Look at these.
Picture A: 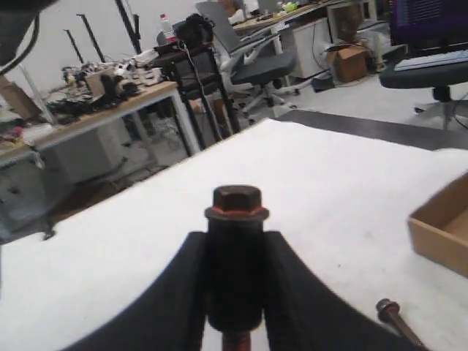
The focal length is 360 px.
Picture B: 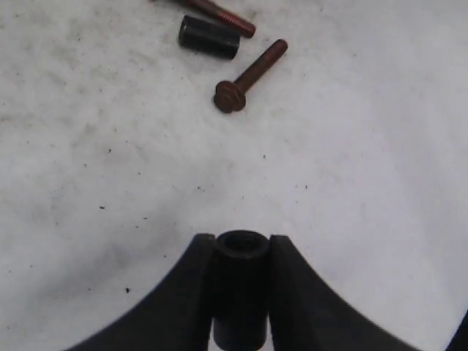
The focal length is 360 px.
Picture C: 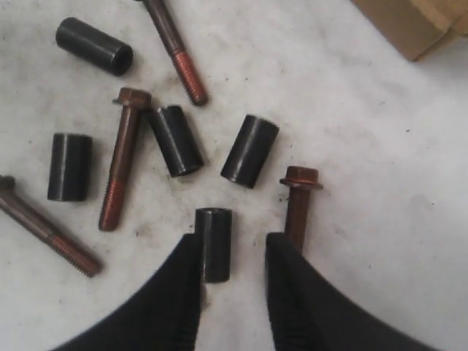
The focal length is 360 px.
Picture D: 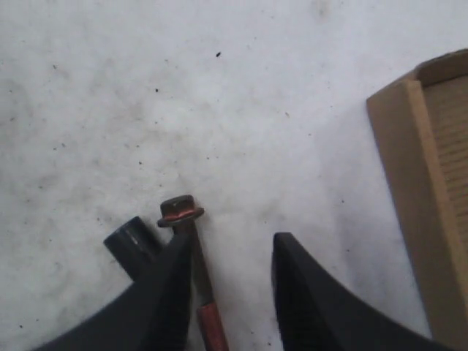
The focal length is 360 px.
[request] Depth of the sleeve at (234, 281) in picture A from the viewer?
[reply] 10.5 cm
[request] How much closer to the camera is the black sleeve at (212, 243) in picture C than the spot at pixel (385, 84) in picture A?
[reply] 166.5 cm
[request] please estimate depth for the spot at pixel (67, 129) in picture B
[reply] 17.5 cm
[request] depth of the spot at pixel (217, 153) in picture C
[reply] 18.4 cm
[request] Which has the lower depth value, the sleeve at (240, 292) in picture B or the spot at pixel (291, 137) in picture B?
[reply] The sleeve at (240, 292) in picture B
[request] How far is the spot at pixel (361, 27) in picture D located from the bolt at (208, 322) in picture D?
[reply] 15.2 cm
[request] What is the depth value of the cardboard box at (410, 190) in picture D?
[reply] 14.8 cm
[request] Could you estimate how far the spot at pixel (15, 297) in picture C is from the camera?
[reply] 18.7 cm
